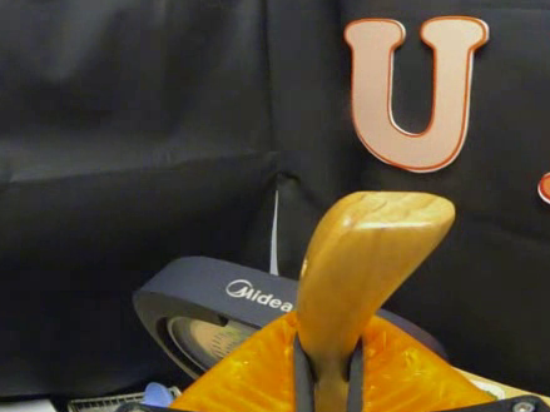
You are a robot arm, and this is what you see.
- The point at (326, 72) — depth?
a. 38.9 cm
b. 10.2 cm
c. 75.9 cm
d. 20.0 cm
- c
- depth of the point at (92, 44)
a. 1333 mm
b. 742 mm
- b
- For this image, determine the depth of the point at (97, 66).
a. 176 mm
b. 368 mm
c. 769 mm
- c
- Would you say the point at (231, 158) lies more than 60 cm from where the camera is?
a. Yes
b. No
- a
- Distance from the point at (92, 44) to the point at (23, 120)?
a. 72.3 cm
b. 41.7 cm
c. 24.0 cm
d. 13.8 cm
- c
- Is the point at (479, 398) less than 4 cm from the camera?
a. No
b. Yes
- a
